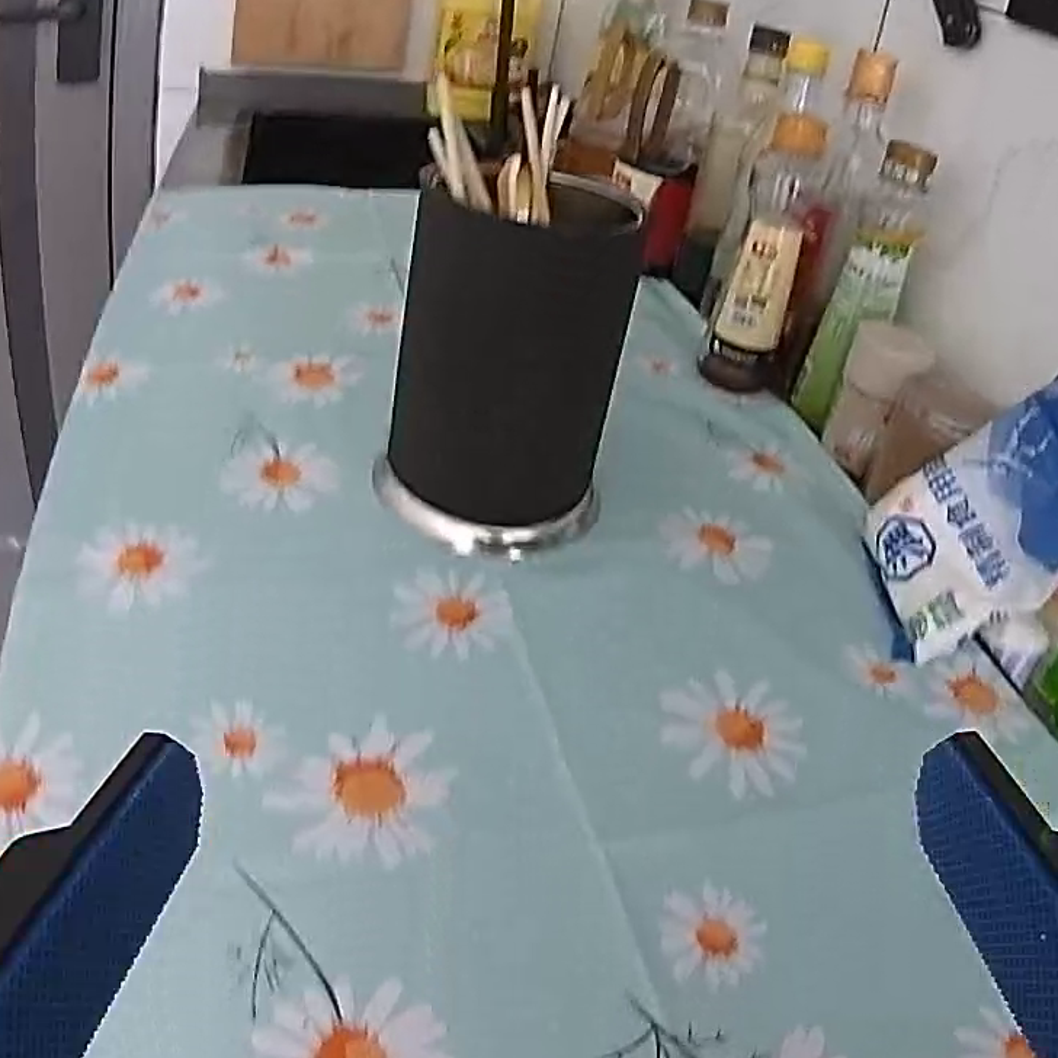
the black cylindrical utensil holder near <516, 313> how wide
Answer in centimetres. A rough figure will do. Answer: Around 10 centimetres across.
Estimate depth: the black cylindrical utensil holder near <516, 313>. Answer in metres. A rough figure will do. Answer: Estimated at 0.38 metres.
